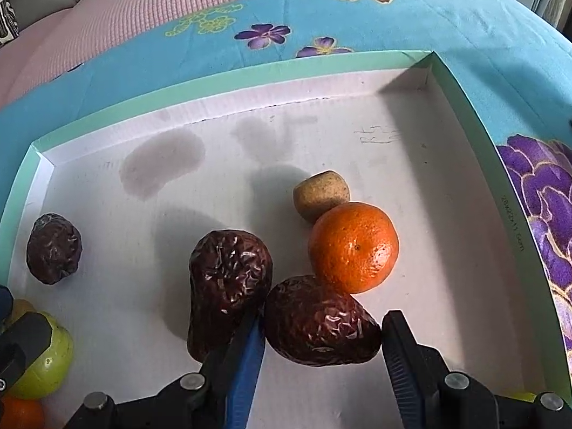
Does the tray @ (x=467, y=106) have to shift right or left so it's in the horizontal middle of the photo?
=> Left.
Please say whether the small tan fruit @ (x=321, y=194) appears left or right of the tray @ (x=467, y=106) in the photo.
=> Left.
To put the tray @ (x=467, y=106) where the wrinkled dark fruit @ (x=321, y=321) is, should it go right or left in the photo?
=> Left.
Does the wrinkled dark fruit @ (x=321, y=321) have a width larger than 0.02 m?
=> Yes.
If the robot picked up the small tan fruit @ (x=321, y=194), which way would it have to carry it in the image to reach the wrinkled dark fruit @ (x=321, y=321), down or up?
=> Down.
To head to the tray @ (x=467, y=106), should the small tan fruit @ (x=321, y=194) move down or up in the image?
=> Up.
